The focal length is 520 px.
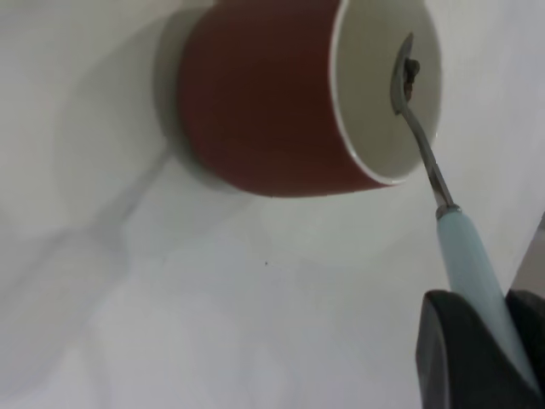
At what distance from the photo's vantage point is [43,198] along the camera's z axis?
0.651 ft

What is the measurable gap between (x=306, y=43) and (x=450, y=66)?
0.947 ft

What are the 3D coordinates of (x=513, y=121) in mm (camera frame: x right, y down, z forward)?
(237, -90, 533)

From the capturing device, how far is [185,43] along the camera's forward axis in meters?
0.241

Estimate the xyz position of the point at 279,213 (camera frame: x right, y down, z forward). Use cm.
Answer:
(0.1, 0.2, 29.2)

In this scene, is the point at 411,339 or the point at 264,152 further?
the point at 411,339

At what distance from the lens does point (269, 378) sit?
29.3cm

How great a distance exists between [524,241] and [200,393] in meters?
0.442

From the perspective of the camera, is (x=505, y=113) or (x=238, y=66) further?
(x=505, y=113)

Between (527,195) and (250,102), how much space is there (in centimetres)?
47.3

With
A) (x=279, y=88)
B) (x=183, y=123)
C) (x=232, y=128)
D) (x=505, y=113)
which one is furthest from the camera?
(x=505, y=113)

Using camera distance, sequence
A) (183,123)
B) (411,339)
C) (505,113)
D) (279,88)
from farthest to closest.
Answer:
1. (505,113)
2. (411,339)
3. (183,123)
4. (279,88)

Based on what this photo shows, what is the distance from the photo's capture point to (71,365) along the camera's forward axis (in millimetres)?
210

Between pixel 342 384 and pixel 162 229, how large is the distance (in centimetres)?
17.8

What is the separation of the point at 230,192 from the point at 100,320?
0.288ft

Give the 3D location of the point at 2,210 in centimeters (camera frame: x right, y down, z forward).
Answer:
(-9.9, 0.0, 18.8)

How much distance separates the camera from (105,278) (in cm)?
21.8

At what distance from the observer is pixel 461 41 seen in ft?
1.450

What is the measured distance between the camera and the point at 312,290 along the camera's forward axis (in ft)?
1.038

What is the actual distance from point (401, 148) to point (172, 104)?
0.104 meters

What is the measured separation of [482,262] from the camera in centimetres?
12.3

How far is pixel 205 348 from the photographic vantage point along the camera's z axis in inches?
10.20

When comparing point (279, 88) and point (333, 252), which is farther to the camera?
point (333, 252)
